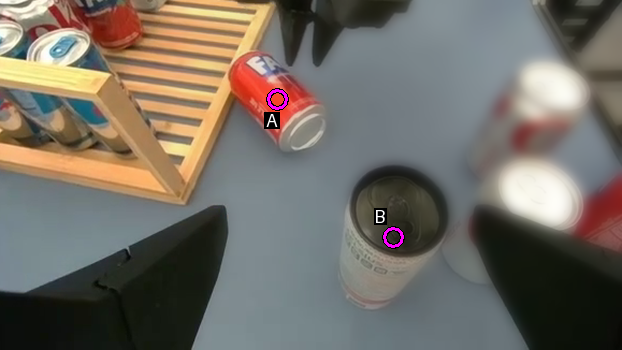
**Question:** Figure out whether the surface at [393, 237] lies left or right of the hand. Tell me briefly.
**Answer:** Right, judging by the image.

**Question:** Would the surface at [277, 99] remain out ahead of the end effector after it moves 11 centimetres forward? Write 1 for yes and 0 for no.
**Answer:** 1

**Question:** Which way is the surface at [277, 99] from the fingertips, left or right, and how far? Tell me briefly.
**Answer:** Close to 5.2 centimetres to the left.

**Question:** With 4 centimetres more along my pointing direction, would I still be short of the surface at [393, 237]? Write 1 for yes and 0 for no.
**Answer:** 1

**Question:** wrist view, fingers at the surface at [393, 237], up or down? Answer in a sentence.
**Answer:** Shift down.

